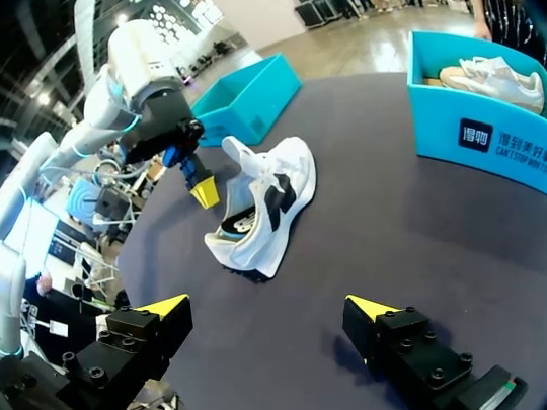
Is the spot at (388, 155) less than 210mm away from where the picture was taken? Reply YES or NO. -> NO
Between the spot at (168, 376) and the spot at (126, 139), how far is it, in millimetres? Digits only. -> 498
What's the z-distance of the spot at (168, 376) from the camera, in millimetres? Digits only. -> 330
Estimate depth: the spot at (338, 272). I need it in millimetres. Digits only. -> 291
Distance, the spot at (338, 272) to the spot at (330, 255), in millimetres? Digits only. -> 31
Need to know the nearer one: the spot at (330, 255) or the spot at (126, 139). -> spot at (126, 139)
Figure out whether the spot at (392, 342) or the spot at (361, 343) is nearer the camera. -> spot at (392, 342)
